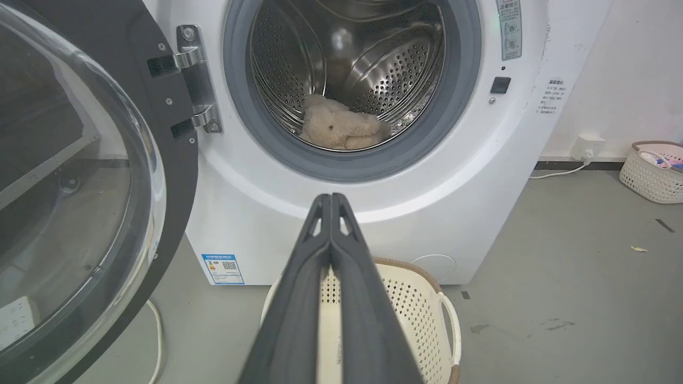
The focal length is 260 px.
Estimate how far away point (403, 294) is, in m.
0.536
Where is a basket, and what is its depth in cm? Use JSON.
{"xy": [418, 297], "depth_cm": 51.0}
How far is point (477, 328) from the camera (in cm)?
55.4
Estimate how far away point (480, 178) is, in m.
0.419
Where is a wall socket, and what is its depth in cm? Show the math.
Location: (589, 142)
Opposite edges: (580, 160), (594, 135)
Size in the image = sqrt((594 - 580)^2 + (160 - 135)^2) = 29 px
True size ≈ 10.9 cm
Distance = focal length * true size / size in the image = 260 * 10.9 / 29 = 97.7 cm
